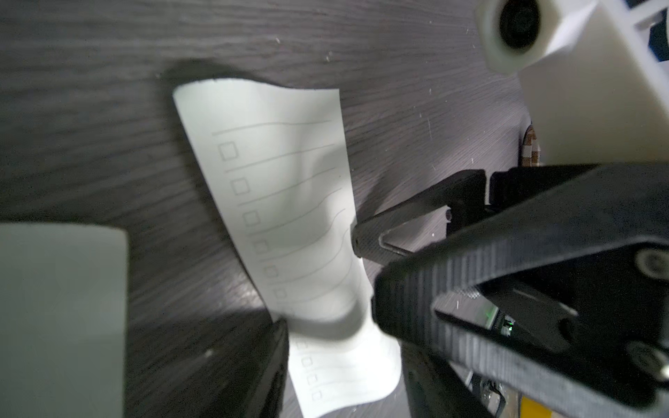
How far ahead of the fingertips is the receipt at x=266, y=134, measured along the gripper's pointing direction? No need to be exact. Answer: About 2 centimeters.
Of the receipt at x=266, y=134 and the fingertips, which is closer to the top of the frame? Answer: The receipt at x=266, y=134 is closer to the top edge than the fingertips.
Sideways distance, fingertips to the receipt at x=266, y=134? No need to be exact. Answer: 3 centimeters left, roughly.
